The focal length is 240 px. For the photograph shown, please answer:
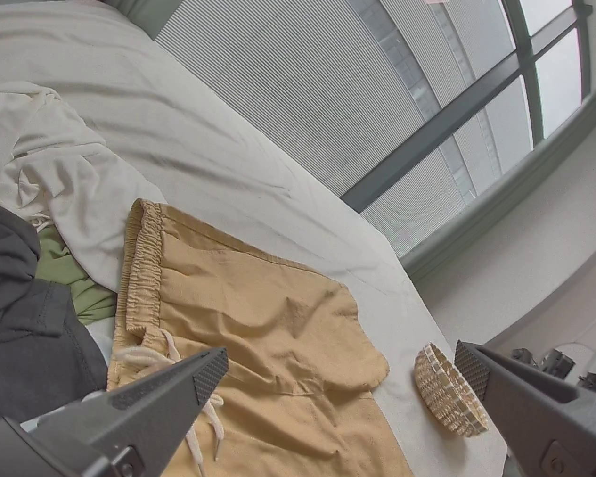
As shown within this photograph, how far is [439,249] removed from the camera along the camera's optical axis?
5.621 ft

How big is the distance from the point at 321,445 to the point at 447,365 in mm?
579

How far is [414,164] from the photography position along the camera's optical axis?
4.238 feet

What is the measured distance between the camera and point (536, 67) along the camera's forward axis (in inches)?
36.60

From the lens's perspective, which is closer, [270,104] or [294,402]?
[294,402]

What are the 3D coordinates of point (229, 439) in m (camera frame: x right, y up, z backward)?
(-0.069, -0.184, -0.187)

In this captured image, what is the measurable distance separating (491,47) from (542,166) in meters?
1.09

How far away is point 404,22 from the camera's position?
85.7 cm

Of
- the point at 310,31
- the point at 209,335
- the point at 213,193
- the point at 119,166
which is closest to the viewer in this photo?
the point at 209,335

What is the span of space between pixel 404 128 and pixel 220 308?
1445mm

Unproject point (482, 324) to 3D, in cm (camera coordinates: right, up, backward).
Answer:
(140.3, -70.0, -150.9)

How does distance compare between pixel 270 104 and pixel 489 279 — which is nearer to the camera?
pixel 270 104

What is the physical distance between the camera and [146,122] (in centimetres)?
39.7

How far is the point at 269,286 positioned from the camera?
0.38 metres

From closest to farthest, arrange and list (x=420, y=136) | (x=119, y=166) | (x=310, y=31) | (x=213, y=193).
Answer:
(x=119, y=166), (x=213, y=193), (x=310, y=31), (x=420, y=136)

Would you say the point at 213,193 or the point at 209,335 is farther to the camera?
the point at 213,193

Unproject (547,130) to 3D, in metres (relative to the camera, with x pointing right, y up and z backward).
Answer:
(2.060, 0.902, -1.274)

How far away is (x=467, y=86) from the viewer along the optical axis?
1.11 meters

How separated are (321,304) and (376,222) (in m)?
1.23

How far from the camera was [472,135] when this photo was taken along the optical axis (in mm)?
1237

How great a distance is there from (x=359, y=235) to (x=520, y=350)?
78.54 inches

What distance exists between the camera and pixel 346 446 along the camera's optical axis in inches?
10.01

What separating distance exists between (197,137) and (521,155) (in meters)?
2.24
